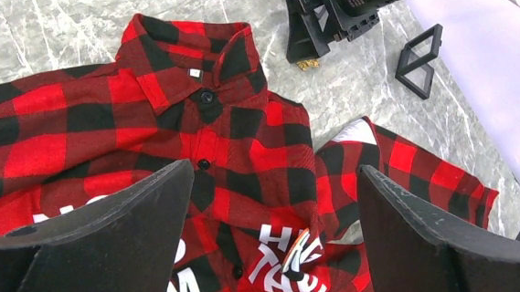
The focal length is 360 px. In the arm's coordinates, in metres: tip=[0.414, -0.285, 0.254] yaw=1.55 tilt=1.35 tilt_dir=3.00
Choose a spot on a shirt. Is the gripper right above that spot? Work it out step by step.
Shirt: at (86, 130)
Where the gripper would land: (164, 238)
Error right in the picture ≈ -0.085 m
Error up in the picture ≈ 0.078 m
Picture right, in the arm's axes = (cos(yaw), sin(yaw)) = (cos(1.55), sin(1.55)) = (0.021, 1.000)
Picture up, in the arm's axes = (-sin(yaw), cos(yaw)) = (-1.000, 0.021)
Move = error right × picture right + error up × picture up = -0.085 × (0.021, 1.000) + 0.078 × (-1.000, 0.021) = (-0.080, -0.083) m
Target = tip + move = (0.414, -0.285) + (-0.080, -0.083) = (0.334, -0.368) m
Distance to move = √((-0.080)² + (-0.083)²) = 0.115 m
Lined up (within 0.02 m)? 0.115 ≥ 0.02, so no
